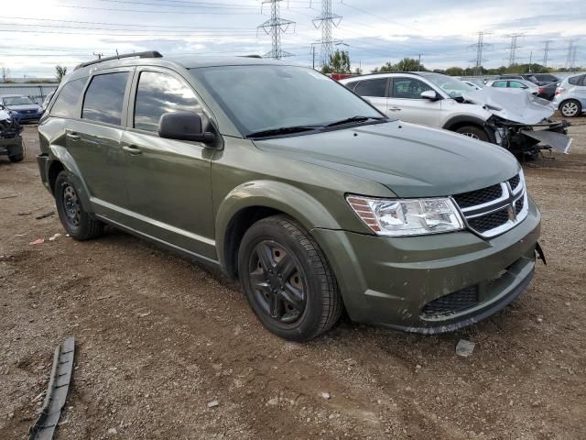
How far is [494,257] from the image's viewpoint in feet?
8.70

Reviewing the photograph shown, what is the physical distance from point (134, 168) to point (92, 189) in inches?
37.1

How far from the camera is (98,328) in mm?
3457

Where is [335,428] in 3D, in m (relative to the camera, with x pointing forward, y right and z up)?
(2.40, 0.21, -1.01)

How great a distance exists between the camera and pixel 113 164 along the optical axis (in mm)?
4203

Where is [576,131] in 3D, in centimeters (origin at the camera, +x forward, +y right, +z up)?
(1395, 796, 248)

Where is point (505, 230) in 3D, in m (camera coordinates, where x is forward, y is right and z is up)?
(2.81, 1.20, -0.06)

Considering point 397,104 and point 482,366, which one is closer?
point 482,366

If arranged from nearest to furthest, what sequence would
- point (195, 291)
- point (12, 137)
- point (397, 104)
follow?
point (195, 291) → point (397, 104) → point (12, 137)

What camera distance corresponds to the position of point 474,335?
314cm

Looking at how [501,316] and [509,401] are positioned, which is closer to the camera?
[509,401]

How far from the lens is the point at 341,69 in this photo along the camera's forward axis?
5734cm

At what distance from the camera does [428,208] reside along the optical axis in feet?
8.30

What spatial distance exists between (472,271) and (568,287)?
66.0 inches

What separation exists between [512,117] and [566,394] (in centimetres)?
687

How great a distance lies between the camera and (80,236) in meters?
5.30

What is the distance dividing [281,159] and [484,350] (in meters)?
1.67

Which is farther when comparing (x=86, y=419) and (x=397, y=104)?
(x=397, y=104)

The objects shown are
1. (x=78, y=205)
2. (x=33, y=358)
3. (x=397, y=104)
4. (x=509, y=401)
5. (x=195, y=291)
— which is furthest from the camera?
(x=397, y=104)

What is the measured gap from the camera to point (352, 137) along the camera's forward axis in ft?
10.7

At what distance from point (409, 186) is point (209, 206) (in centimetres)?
142

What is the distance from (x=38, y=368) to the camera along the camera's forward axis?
3014 millimetres

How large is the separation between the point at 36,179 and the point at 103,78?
628cm
